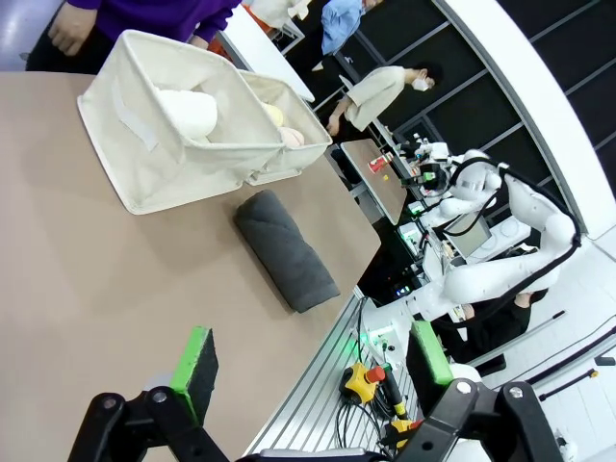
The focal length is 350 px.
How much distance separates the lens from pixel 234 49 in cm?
118.8

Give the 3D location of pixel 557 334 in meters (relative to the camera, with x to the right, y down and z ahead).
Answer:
(2.275, 0.888, 2.505)

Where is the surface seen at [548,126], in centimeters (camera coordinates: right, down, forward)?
(289.7, -132.3, 334.6)

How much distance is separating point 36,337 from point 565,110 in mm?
4756

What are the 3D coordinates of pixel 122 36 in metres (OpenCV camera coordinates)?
(-0.237, -0.258, 0.352)

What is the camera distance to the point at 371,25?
4.126 metres

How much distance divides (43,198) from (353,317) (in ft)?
3.055

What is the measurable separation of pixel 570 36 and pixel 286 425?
4.934 m

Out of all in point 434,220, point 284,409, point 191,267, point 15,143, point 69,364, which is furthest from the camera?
point 434,220

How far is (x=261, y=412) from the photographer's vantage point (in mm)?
412

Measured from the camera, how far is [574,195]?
11.042 ft

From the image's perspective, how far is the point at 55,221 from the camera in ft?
1.035

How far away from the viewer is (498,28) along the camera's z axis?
10.915 ft

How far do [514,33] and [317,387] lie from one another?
4564 mm

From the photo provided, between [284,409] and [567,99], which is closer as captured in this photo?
[284,409]

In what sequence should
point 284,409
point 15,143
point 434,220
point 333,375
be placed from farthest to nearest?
point 434,220
point 333,375
point 284,409
point 15,143

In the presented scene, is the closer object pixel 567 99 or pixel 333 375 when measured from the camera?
pixel 333 375

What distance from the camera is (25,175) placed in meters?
0.302

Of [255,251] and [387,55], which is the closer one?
[255,251]

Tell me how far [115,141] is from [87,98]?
0.094m

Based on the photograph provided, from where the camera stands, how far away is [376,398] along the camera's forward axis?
87.9cm

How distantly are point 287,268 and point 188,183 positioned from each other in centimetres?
20.3

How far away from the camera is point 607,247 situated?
9.857ft
